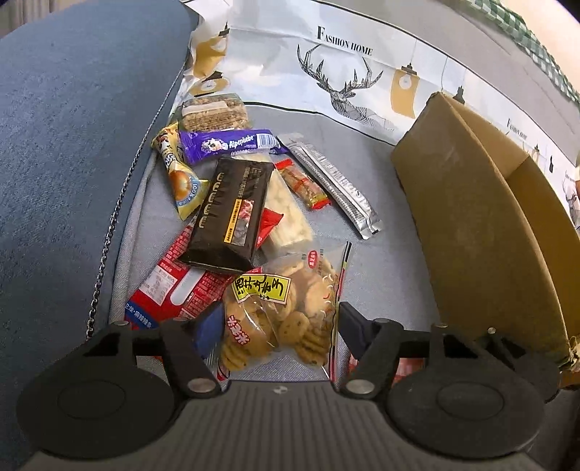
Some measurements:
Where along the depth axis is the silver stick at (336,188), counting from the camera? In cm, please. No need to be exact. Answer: Close to 29 centimeters.
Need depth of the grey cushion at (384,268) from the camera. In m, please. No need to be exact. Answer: 0.26 meters.
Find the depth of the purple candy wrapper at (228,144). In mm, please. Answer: 248 millimeters or so.
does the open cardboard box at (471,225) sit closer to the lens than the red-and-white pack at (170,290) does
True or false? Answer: false
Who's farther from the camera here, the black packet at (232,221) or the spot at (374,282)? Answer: The spot at (374,282) is more distant.
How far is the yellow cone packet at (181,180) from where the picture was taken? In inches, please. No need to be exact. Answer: That's 9 inches.
